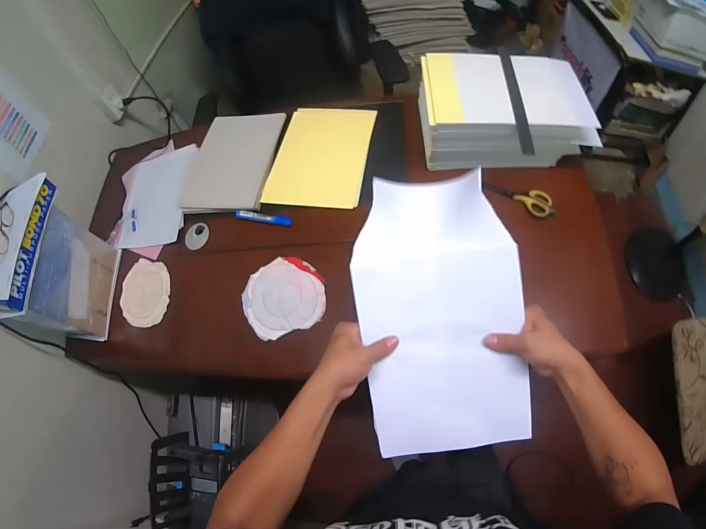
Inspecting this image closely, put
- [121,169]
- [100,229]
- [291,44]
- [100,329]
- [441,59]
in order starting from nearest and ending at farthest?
[441,59], [100,329], [100,229], [121,169], [291,44]

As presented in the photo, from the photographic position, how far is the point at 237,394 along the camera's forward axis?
989mm

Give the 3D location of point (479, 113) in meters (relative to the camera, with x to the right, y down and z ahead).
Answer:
(0.224, -0.275, 0.588)

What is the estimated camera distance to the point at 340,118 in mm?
832

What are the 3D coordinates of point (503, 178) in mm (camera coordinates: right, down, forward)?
(319, -185, 712)

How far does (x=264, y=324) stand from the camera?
683 millimetres

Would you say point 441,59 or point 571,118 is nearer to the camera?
point 571,118

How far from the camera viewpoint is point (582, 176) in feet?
2.289

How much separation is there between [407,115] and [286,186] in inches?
12.94

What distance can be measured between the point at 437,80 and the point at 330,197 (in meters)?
0.326

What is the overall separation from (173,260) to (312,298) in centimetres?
37.7

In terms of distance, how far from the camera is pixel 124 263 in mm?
814

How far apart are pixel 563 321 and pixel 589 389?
242 millimetres

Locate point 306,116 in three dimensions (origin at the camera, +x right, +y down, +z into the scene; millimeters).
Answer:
(-124, -373, 861)

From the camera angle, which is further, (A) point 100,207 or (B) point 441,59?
(A) point 100,207

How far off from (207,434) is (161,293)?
1.653 ft

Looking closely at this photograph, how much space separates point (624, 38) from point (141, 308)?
72.59 inches

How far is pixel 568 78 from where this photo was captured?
591mm

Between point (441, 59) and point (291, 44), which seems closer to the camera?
point (441, 59)

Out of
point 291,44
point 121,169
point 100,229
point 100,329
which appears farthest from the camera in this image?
point 291,44

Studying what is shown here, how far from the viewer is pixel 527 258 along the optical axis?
24.14 inches

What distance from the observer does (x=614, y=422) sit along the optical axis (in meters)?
0.301

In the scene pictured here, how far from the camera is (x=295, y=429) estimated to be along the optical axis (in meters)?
0.388
